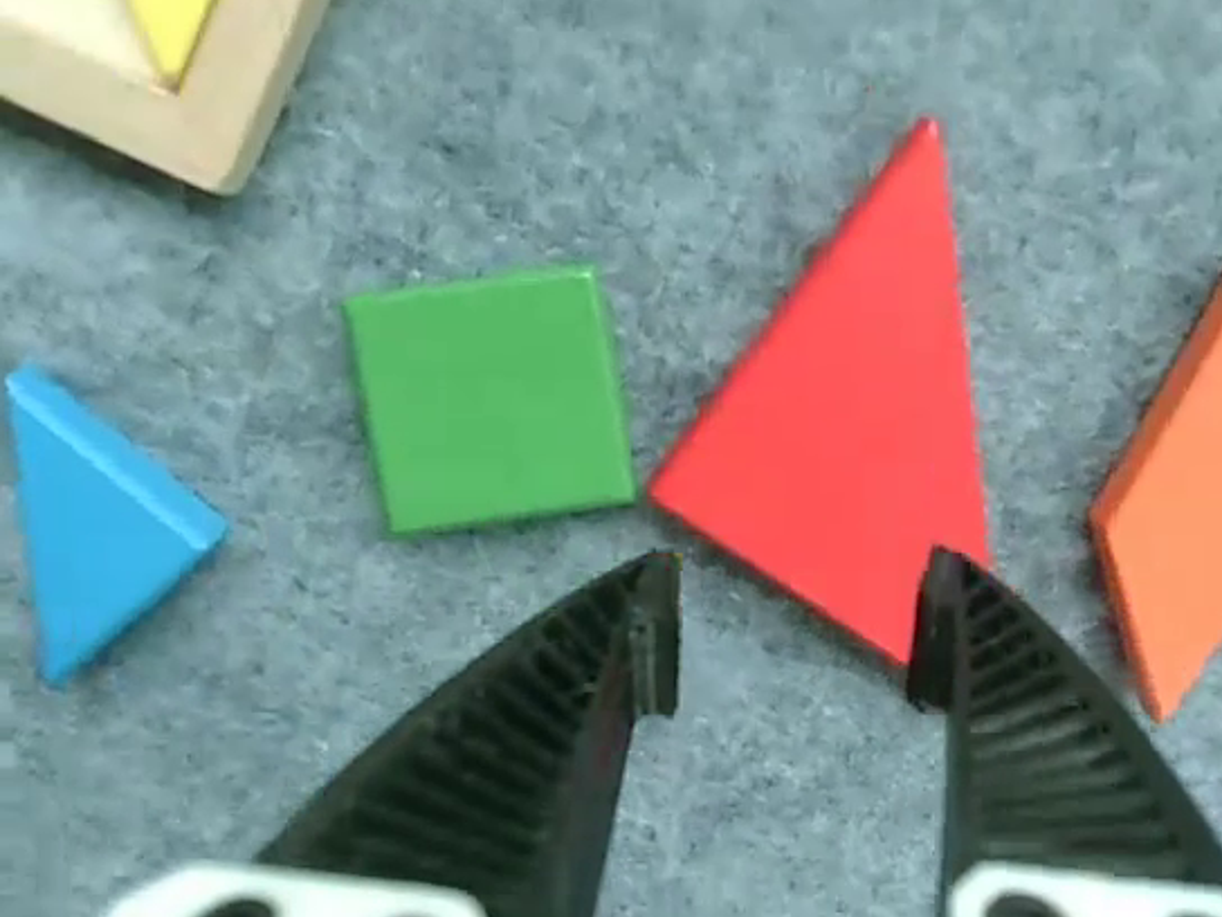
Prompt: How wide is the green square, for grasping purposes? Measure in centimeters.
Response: About 3.6 cm

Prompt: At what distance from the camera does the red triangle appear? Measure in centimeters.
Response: About 15.2 cm

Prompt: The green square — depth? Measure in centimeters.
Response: About 14.5 cm

